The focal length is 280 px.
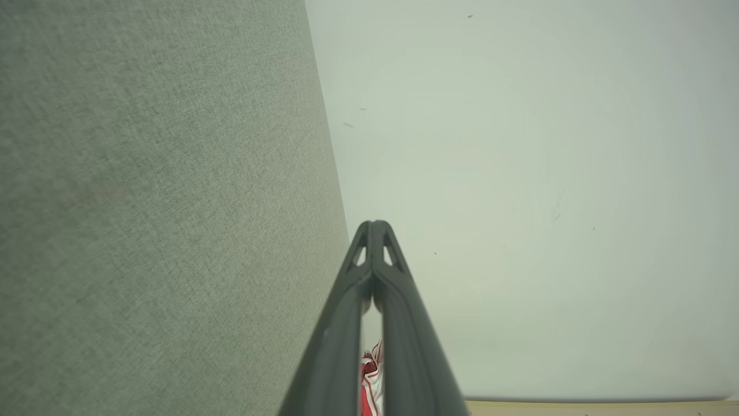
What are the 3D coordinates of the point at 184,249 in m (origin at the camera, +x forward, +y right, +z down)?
(0.160, -0.110, 0.018)

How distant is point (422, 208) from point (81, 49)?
53.2 centimetres

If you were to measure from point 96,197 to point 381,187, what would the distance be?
0.51 metres

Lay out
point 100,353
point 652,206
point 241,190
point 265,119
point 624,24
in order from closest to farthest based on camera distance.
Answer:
1. point 100,353
2. point 241,190
3. point 265,119
4. point 624,24
5. point 652,206

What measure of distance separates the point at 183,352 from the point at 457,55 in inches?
21.24

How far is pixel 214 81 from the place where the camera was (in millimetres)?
185

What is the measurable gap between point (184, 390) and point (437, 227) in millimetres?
511

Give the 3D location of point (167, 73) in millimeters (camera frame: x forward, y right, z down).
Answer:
(147, -113, -81)

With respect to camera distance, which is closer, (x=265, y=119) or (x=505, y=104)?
(x=265, y=119)

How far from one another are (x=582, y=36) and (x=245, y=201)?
21.17 inches

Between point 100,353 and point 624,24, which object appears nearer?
point 100,353

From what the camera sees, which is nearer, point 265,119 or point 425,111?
point 265,119

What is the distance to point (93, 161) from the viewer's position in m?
0.11

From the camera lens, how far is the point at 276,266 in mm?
261

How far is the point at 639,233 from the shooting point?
524 mm

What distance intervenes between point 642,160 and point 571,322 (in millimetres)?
401

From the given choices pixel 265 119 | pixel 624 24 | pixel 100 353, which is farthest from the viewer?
pixel 624 24

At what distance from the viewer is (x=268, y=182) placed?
253 millimetres

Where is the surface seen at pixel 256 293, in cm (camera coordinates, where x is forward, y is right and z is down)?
(22.9, -9.6, 6.3)

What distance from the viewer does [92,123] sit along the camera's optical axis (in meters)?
0.11

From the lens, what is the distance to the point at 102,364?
0.12m

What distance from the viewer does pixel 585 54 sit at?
419 mm

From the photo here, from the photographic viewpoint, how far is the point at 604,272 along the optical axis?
0.58 metres
